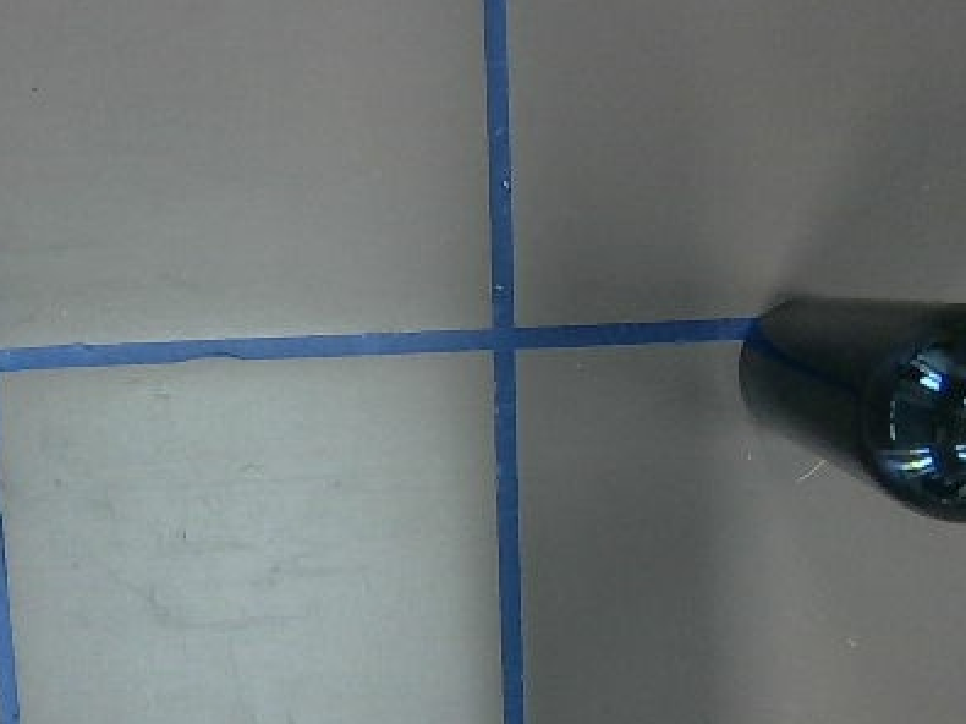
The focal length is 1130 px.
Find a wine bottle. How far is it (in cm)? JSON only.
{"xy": [954, 402], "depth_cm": 34.8}
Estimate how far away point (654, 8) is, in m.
0.498
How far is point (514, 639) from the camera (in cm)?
53.4
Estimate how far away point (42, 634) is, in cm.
53.8
